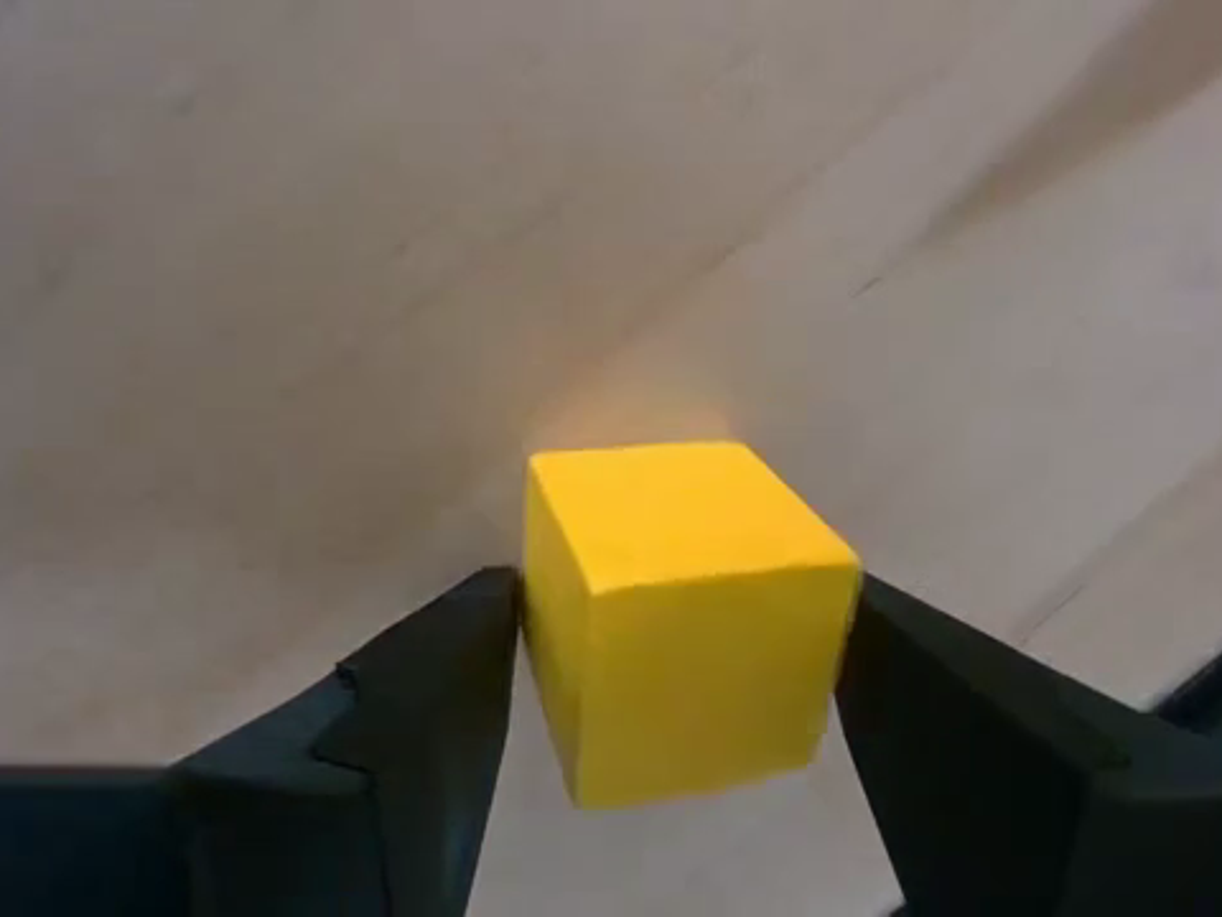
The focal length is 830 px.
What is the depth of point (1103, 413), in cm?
12.9
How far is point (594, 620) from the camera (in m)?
0.079
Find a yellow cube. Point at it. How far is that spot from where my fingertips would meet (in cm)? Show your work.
Where the fingertips would meet: at (685, 610), depth ≈ 11.0 cm
Yellow cube: at (691, 574), depth ≈ 8.0 cm
Forward = object depth − fingertip depth = 8.0 − 11.0 = -3.0 cm
Right of the fingertips ≈ -0.2 cm
Down from the fingertips ≈ -0.9 cm
Distance = √(forward² + right² + down²) = √((-3.0)² + (-0.2)² + (-0.9)²) = 3.1 cm
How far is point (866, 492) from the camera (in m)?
0.122
